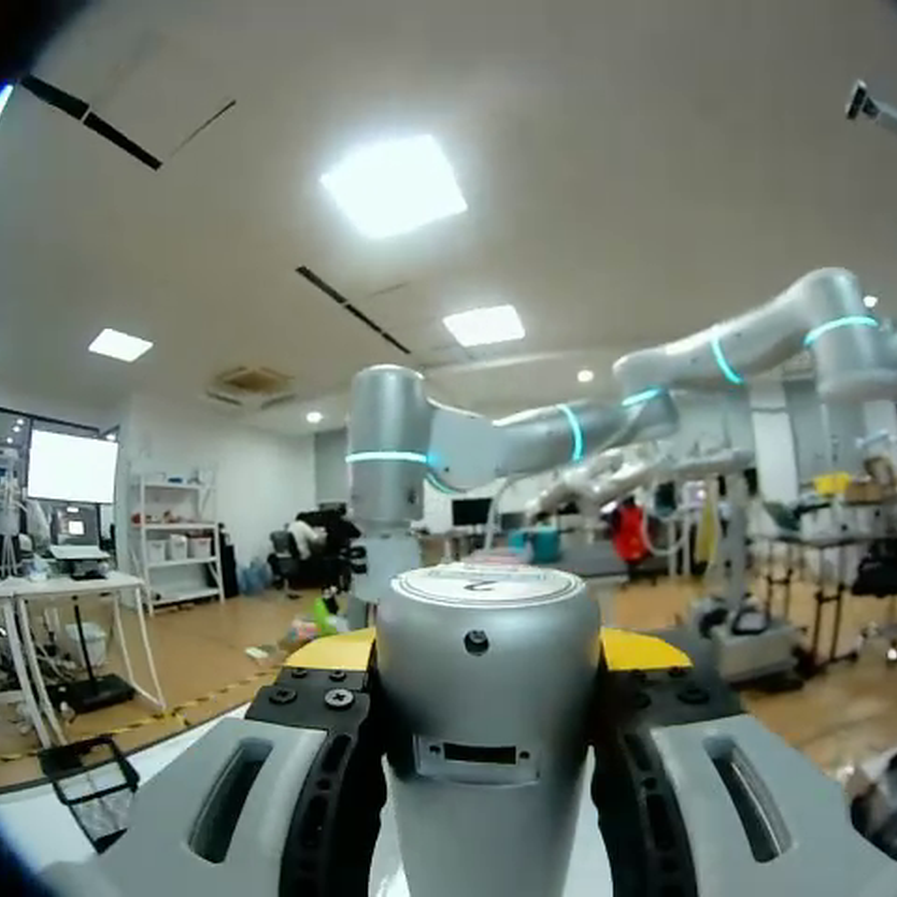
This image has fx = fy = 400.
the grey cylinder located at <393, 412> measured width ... 10 cm.
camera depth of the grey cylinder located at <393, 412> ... 45 cm.
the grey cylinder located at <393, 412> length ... 19 cm.
